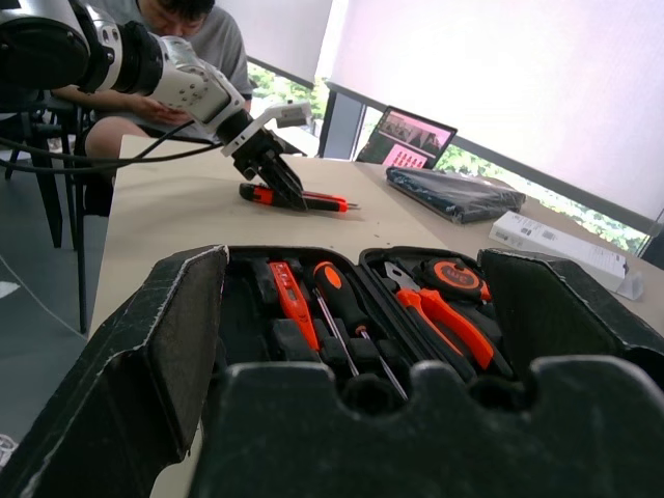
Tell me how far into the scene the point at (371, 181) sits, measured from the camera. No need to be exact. 72 cm
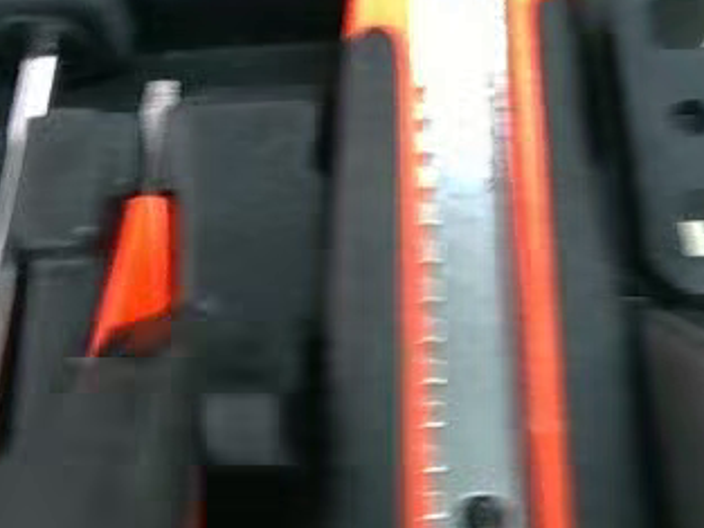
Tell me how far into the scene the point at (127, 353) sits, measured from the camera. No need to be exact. 10 cm
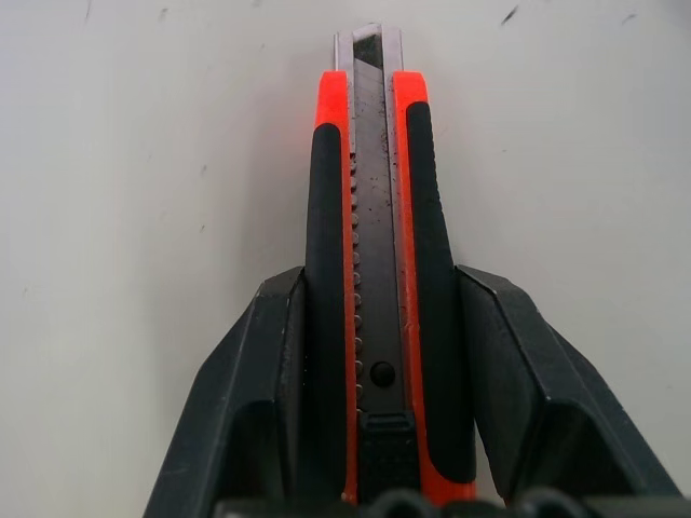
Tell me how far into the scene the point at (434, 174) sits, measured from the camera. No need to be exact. 9 cm
